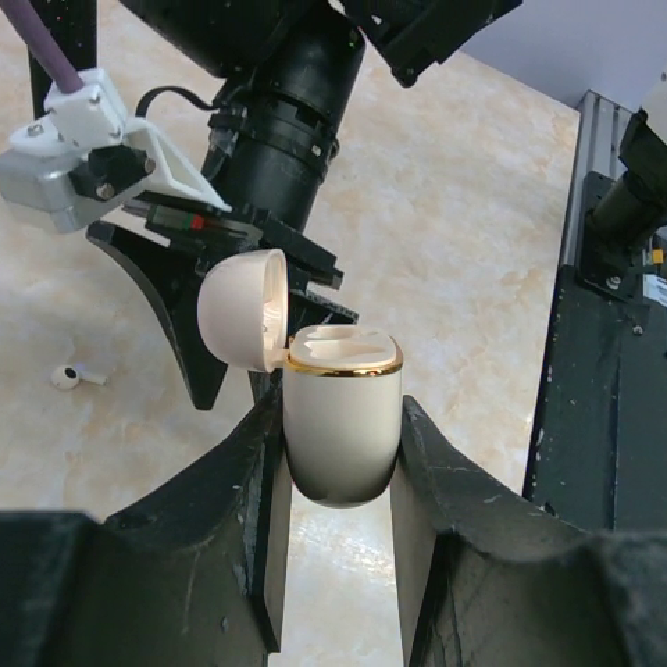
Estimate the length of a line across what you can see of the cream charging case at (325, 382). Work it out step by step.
Real size ≈ 5.5 cm
Opposite edges: (243, 254), (388, 480)
Apparent size = √((388 − 243)² + (480 − 254)²) = 269 px
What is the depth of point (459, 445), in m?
0.42
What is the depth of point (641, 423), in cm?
48.3
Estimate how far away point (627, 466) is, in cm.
45.2
